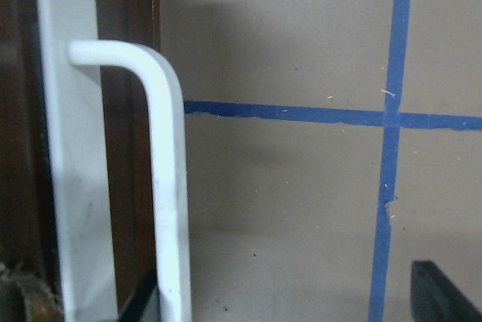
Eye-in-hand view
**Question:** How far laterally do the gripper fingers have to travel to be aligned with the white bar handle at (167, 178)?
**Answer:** left by 0.043 m

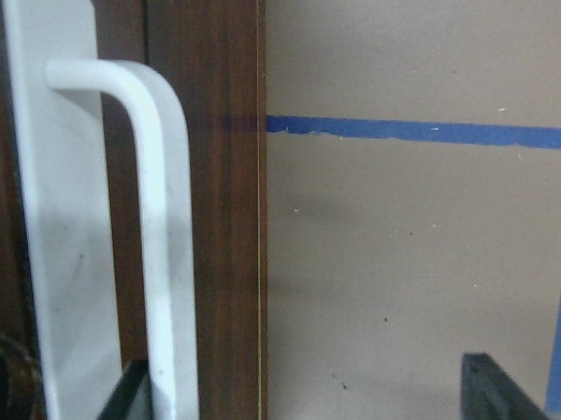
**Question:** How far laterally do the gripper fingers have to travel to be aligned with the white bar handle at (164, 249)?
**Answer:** left by 0.037 m

